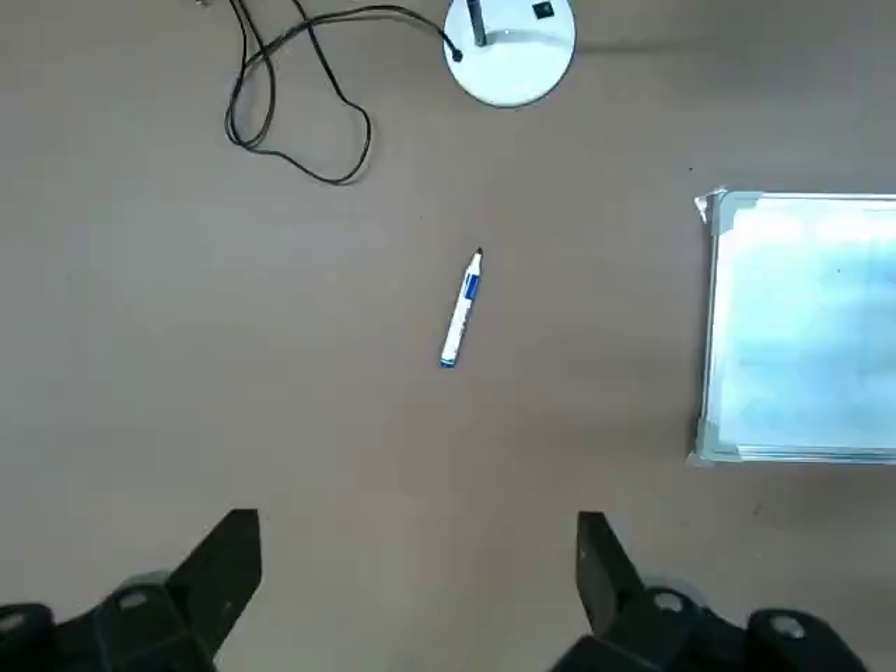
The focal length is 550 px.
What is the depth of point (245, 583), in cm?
13.0
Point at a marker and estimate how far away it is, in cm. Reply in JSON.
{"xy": [471, 279], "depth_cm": 60.1}
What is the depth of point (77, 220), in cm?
62.1
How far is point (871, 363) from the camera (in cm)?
59.2
